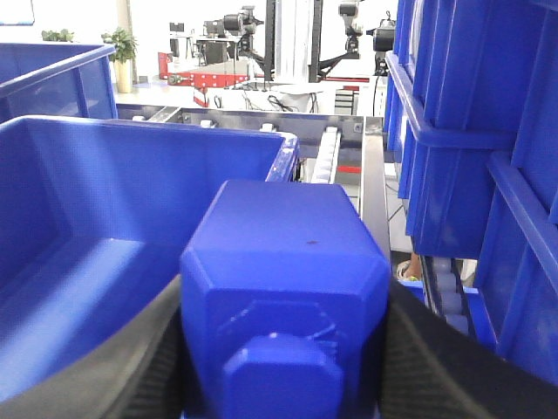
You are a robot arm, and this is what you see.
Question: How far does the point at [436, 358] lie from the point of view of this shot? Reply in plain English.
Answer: I'd estimate 7.3 cm.

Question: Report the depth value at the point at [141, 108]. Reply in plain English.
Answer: Roughly 106.7 cm from the viewpoint.

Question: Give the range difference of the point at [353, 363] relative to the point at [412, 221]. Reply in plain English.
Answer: Close to -48.1 cm.

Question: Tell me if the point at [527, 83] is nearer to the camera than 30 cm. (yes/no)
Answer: no

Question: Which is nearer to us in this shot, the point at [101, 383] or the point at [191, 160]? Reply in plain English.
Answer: The point at [101, 383].

